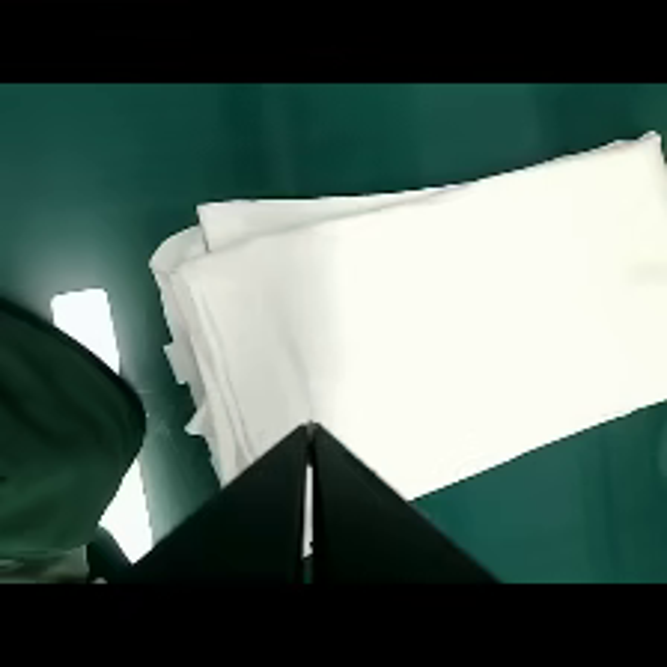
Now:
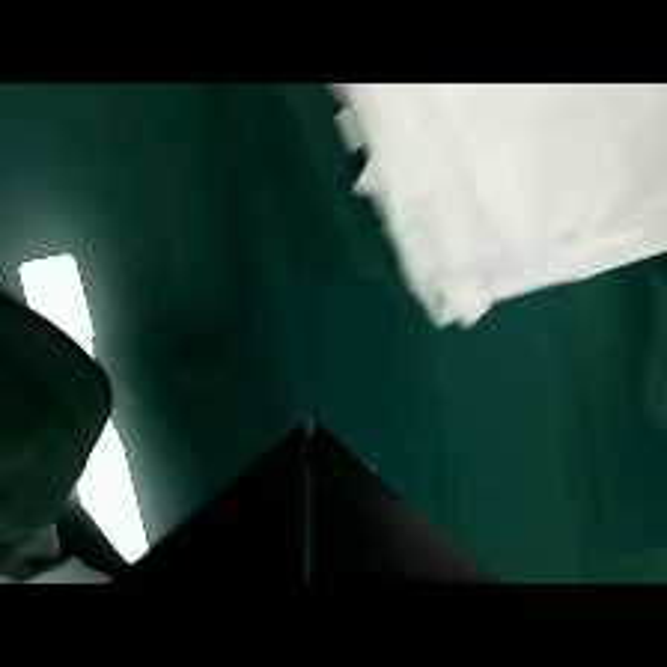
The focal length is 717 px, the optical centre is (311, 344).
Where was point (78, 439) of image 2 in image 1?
[113, 463]
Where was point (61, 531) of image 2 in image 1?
[90, 556]
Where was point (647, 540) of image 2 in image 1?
out of view
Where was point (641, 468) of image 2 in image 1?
[660, 519]
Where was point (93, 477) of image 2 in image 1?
[124, 502]
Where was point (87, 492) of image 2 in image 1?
[117, 517]
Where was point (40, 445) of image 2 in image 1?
[78, 467]
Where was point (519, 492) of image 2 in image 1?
[537, 537]
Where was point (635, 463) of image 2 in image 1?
[654, 513]
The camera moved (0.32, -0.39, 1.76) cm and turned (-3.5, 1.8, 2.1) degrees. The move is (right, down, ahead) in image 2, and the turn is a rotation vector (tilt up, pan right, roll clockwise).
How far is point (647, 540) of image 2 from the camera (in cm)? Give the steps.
In image 1: out of view, so can't triangulate
Depth by eye ≈ 49.6 cm
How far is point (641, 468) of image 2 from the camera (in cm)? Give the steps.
In image 1: (660, 519)
Lens distortion: small
With the camera's turn undone = (660, 519) rotated by (3.5, -1.8, -2.1) degrees = (634, 459)
Disparity in y = 459 − 468 = -9 px, too small to triangulate
Depth by eye ≈ 49.5 cm
